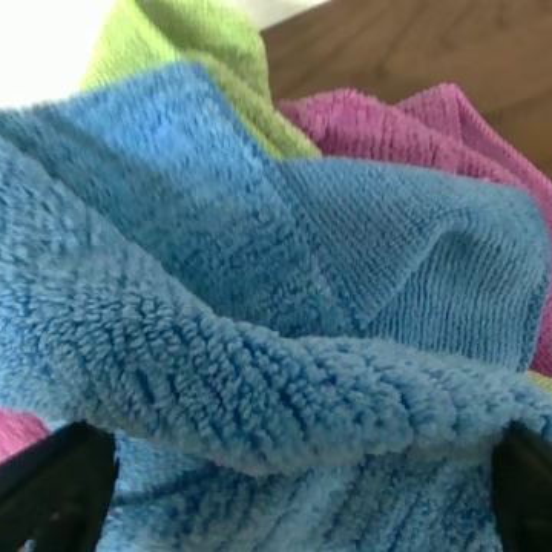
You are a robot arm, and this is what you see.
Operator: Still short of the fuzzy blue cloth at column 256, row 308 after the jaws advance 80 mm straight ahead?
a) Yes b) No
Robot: b) No
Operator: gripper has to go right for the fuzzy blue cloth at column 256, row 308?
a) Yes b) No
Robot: b) No
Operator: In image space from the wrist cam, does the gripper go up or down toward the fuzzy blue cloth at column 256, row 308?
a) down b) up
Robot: b) up
